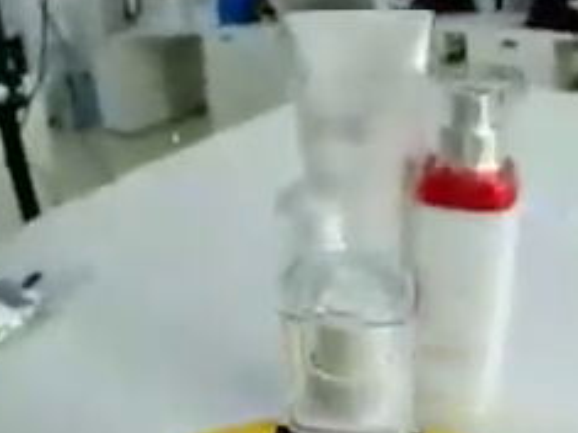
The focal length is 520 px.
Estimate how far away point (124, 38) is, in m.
3.09
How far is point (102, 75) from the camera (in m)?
3.17
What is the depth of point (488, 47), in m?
2.18
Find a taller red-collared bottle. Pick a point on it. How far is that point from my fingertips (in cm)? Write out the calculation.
Where the fingertips would meet: at (393, 406), depth: about 12.8 cm
Taller red-collared bottle: at (461, 234), depth: about 18.5 cm
Ahead = object depth - fingertip depth = 18.5 - 12.8 = 5.7 cm
Right of the fingertips: about 2.9 cm
Down from the fingertips: about -4.1 cm
Total distance = sqrt(ahead^2 + right^2 + down^2) = sqrt(5.7^2 + 2.9^2 + (-4.1)^2) = 7.6 cm
